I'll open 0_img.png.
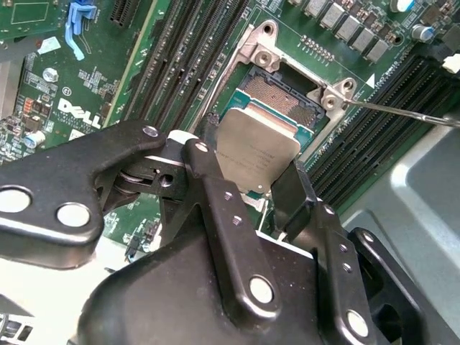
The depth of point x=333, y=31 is 6 in.
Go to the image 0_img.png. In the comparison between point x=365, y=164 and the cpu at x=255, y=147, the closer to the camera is the cpu at x=255, y=147.
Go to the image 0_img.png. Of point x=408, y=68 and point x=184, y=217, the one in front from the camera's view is point x=184, y=217.
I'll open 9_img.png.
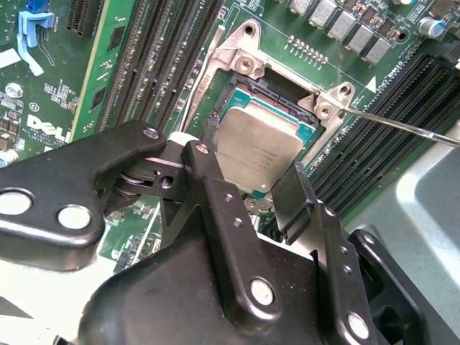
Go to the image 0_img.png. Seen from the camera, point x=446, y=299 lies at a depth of 5 in.
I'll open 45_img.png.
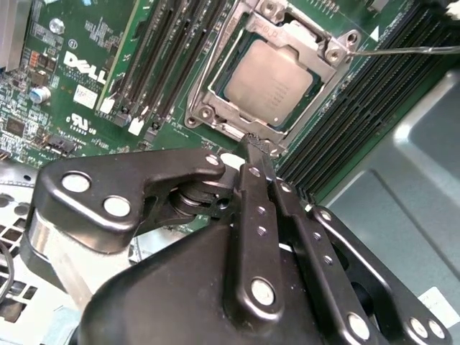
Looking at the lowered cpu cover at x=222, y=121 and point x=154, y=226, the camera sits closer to point x=154, y=226.
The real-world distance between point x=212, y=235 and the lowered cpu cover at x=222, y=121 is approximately 5 in.
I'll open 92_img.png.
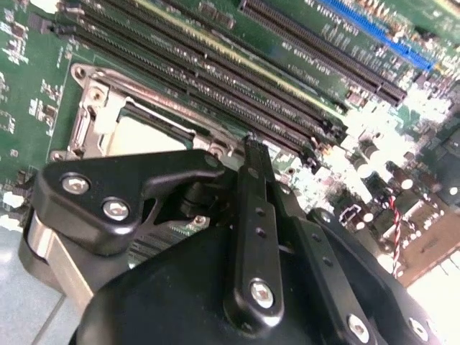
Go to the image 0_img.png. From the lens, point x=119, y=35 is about 6 in away.
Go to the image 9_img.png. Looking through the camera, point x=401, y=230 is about 6 in away.
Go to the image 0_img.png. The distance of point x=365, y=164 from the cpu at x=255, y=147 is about 3 in.
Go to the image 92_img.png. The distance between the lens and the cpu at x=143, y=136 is 6 in.
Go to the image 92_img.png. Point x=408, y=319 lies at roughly 3 in from the camera.
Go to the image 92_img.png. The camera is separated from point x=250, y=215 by 4 in.
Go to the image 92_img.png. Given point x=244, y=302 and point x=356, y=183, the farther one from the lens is point x=356, y=183.
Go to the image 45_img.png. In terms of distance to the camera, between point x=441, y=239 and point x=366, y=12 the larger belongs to point x=366, y=12.
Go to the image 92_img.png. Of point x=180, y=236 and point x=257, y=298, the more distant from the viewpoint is point x=180, y=236.
